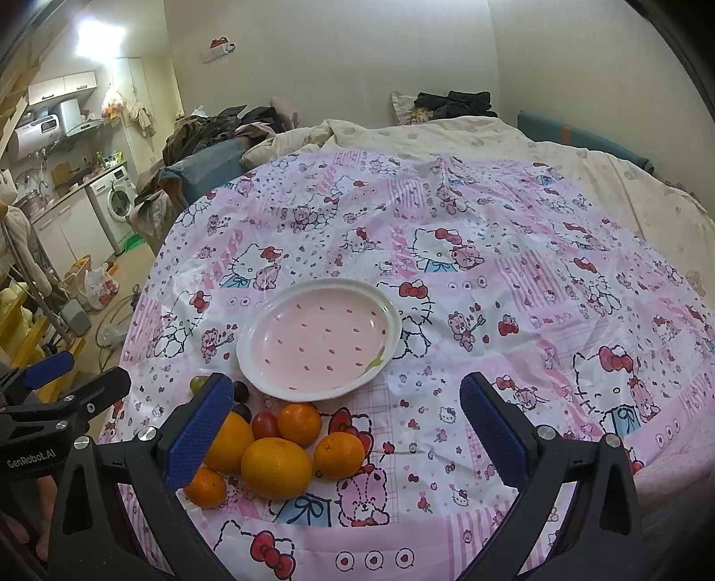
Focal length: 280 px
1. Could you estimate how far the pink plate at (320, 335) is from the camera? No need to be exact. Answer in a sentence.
The pink plate at (320, 335) has a depth from the camera of 0.35 metres.
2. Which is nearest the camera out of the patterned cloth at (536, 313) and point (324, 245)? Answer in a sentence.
Of the two, the patterned cloth at (536, 313) and point (324, 245), the one nearest the camera is the patterned cloth at (536, 313).
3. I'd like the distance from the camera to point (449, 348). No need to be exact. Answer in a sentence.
Point (449, 348) sits 0.30 metres from the camera.
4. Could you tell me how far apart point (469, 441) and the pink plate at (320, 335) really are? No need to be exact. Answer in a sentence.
A straight line from point (469, 441) to the pink plate at (320, 335) would be 0.22 metres long.
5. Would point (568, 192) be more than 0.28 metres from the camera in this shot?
yes
